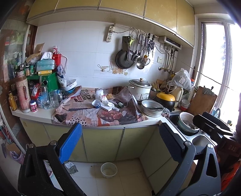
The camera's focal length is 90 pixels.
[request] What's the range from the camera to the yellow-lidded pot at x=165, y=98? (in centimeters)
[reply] 87.9
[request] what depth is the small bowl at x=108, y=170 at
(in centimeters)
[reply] 82.9
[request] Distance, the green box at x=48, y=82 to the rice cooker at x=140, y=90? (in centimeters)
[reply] 85.5
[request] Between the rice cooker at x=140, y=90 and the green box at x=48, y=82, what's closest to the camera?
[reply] green box
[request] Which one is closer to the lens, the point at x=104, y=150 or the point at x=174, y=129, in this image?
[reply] point at x=174, y=129
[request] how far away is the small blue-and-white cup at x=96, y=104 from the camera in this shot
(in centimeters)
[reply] 75.5
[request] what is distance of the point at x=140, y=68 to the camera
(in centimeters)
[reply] 99.7
